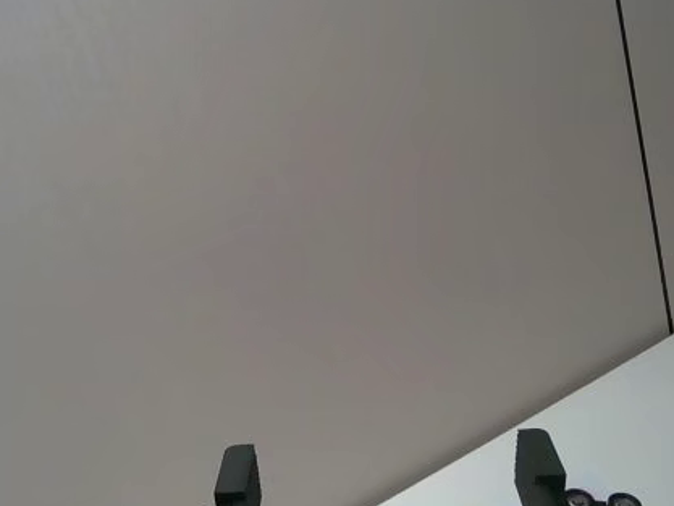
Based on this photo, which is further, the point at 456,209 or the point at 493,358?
the point at 493,358

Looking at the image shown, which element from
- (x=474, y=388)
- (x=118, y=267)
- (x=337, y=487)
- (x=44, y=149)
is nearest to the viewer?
(x=44, y=149)

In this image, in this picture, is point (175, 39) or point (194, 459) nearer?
point (175, 39)

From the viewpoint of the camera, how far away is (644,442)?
1.291 ft

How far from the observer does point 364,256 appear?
442mm

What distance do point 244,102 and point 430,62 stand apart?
13.5cm

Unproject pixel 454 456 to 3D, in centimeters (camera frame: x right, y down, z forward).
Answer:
(9.5, 16.3, 50.6)

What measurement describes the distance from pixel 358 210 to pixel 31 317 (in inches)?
8.33

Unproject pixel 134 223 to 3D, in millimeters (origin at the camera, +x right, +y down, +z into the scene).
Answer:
(-119, -17, 377)

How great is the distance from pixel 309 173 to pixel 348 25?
99 mm

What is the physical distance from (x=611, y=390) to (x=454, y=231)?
157mm

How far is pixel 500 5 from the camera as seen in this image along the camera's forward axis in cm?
45.3

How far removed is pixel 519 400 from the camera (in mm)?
524

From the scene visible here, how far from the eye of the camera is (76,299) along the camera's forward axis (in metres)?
0.372

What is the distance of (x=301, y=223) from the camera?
1.376ft

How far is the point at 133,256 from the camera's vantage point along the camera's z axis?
380 millimetres

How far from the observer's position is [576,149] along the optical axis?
19.76 inches

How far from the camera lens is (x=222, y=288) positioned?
0.406 meters

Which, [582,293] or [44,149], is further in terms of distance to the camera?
[582,293]

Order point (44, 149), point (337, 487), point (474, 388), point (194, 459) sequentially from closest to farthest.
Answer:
1. point (44, 149)
2. point (194, 459)
3. point (337, 487)
4. point (474, 388)

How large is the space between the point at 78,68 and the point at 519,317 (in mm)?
363

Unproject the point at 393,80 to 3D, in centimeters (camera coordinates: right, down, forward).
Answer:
(3.8, -11.6, 42.8)

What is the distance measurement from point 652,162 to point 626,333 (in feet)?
0.498
